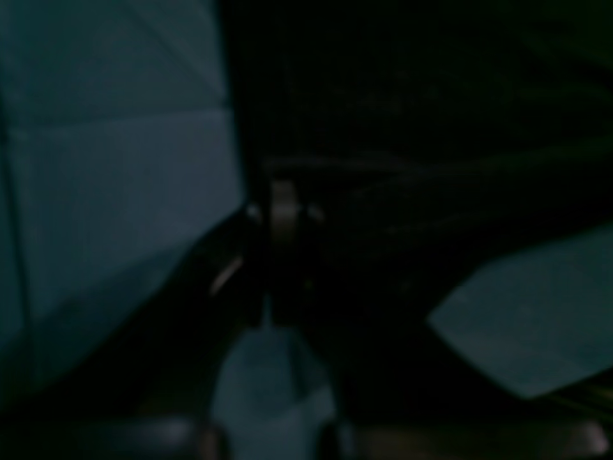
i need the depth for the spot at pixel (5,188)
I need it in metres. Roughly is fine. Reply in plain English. From where the picture was taken, the spot at pixel (5,188) is about 0.14m away.
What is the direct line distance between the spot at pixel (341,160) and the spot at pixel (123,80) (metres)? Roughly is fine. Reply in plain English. The 3D distance between the spot at pixel (341,160) and the spot at pixel (123,80) comes to 0.11m.
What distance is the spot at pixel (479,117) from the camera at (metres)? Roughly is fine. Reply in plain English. The spot at pixel (479,117) sits 0.21m from the camera.
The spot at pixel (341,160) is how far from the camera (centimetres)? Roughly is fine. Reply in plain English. The range from the camera to the spot at pixel (341,160) is 19cm.
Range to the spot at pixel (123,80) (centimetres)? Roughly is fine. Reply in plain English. The distance from the camera to the spot at pixel (123,80) is 16cm.
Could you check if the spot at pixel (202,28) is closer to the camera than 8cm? no
